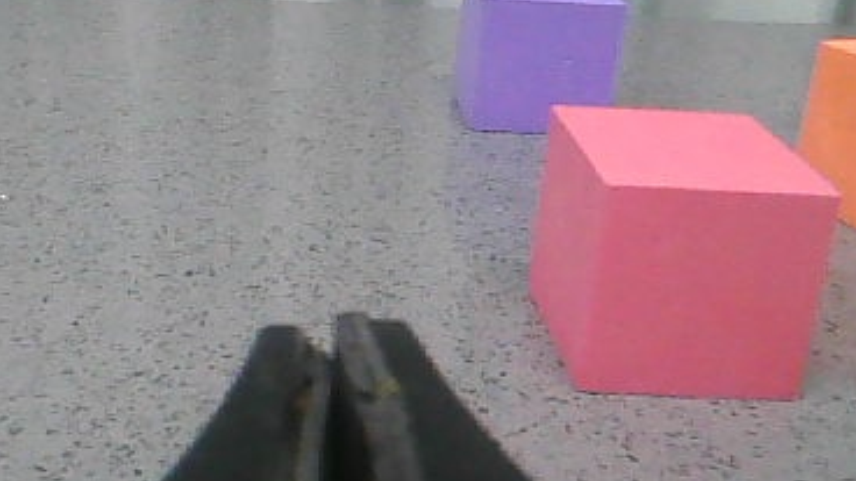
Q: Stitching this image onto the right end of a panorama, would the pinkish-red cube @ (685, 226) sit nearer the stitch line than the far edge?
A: No
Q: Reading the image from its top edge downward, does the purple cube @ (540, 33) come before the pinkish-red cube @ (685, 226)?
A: Yes
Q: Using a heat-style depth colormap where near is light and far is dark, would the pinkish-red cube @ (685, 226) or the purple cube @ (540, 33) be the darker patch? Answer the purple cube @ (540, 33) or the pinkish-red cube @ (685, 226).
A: The purple cube
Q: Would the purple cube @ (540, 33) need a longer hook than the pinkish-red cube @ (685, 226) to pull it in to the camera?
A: Yes
